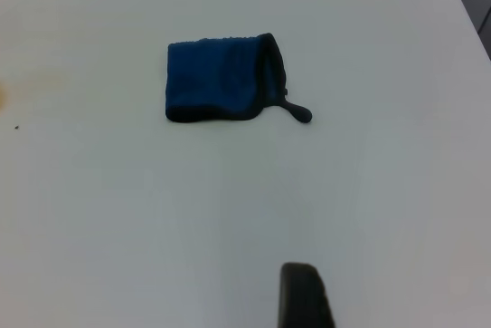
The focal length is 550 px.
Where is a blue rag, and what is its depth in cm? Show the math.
Position in the image: (221, 78)
Opposite edges: (167, 77), (285, 78)
Apparent size = sqrt((285 - 167)^2 + (78 - 77)^2) = 118 px
True size ≈ 12.4 cm
Depth = focal length * true size / apparent size = 550 * 12.4 / 118 = 57.8 cm
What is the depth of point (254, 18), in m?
0.64
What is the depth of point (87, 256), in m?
0.49
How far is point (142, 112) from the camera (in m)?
0.58
